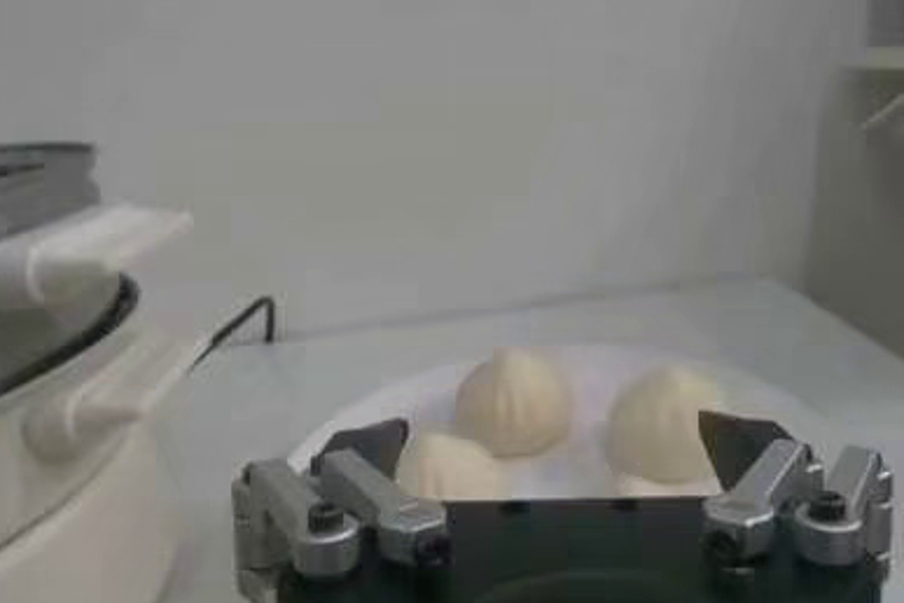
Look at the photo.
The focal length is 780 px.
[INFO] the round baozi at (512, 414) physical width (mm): 76
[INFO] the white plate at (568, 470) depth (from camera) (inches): 18.5
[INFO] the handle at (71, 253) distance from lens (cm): 28.9
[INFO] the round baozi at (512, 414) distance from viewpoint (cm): 48.8
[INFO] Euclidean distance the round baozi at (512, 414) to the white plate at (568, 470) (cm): 5.0
